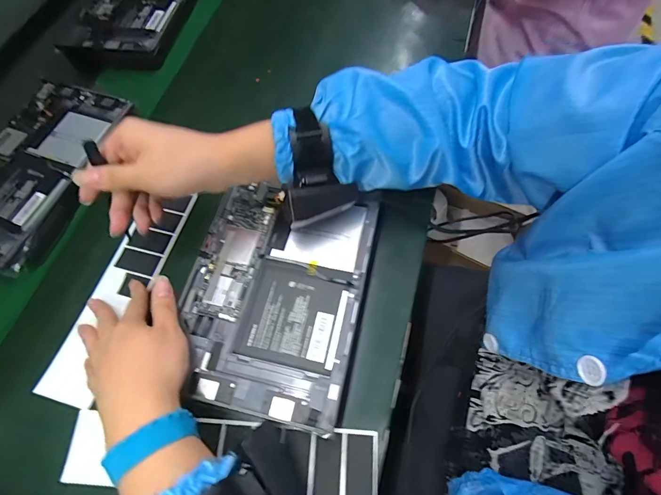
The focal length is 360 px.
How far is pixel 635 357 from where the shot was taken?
0.694 ft

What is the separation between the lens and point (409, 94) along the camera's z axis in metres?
0.30

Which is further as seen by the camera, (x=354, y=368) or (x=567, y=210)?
(x=354, y=368)

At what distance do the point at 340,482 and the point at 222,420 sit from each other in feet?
0.38

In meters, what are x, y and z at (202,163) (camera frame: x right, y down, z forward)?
(-0.105, -0.070, 0.296)

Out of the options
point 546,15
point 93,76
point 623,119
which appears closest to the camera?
point 623,119

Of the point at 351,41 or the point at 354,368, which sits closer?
the point at 354,368

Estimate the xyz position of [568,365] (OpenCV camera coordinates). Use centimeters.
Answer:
(17.7, 8.8, 26.6)

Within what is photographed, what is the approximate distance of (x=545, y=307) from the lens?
0.28 meters

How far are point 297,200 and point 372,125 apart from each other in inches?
3.58

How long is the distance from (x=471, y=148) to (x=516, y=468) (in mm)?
279

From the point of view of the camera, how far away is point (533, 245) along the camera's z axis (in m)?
0.33

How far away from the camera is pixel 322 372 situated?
0.31m

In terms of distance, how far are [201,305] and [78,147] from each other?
0.29 meters

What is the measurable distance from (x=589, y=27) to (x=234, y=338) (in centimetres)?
82.6

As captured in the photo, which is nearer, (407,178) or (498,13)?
(407,178)

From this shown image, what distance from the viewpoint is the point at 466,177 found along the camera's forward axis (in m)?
0.34

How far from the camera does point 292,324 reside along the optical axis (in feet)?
1.08

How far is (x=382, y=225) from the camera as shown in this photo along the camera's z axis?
0.37 meters

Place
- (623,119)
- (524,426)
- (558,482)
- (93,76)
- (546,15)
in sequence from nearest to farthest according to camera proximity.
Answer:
(623,119), (558,482), (524,426), (93,76), (546,15)

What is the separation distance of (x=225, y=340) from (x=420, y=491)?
282 millimetres

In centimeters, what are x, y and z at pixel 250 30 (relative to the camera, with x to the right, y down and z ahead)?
(-12.7, -34.3, 56.5)

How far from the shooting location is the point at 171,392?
27.2 cm
